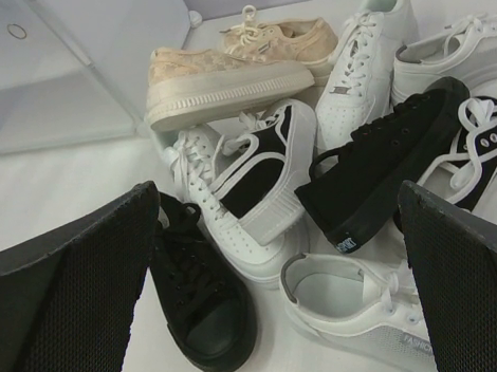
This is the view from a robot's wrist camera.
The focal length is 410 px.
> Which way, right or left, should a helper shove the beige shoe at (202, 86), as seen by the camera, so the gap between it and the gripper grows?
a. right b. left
b
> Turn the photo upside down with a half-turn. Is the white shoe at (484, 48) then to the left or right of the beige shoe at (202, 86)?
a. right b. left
b
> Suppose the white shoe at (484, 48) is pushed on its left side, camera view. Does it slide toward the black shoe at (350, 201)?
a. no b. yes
a
